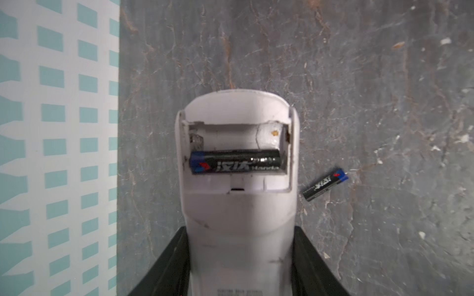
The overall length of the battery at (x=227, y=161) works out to 4.6cm.
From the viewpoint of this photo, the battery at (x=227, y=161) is 7.9cm away.
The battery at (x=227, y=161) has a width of 1.0cm.
